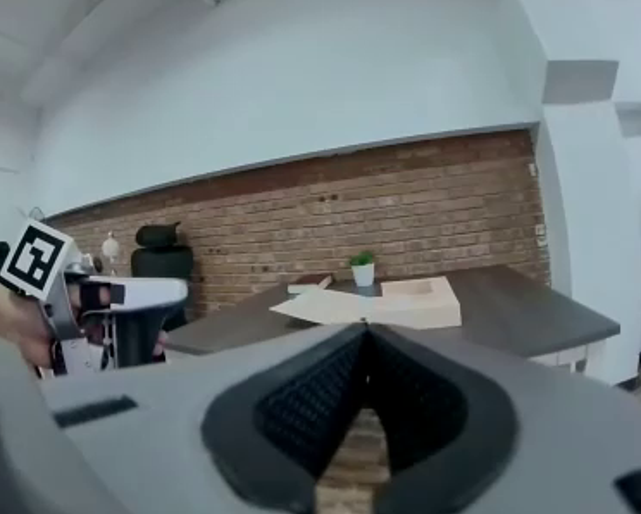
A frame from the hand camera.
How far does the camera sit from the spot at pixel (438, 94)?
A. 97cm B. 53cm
A. 97cm
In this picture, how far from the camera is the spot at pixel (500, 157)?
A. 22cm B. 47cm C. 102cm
C. 102cm
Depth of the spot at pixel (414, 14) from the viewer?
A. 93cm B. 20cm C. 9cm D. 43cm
A. 93cm
